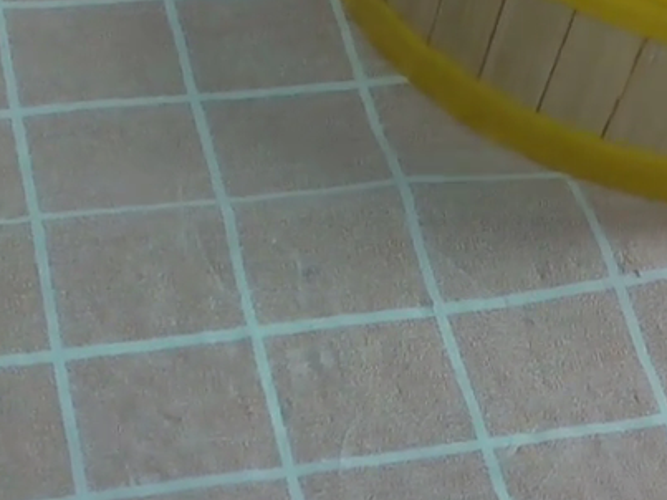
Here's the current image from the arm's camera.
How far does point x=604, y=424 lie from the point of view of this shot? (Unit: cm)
About 37.6 cm
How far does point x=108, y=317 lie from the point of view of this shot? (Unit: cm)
About 37.1 cm
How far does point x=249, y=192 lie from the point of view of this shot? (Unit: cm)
About 40.4 cm
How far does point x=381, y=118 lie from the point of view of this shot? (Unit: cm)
About 42.9 cm
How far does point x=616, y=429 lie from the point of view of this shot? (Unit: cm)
About 37.6 cm
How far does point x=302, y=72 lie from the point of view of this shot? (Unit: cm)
About 43.6 cm
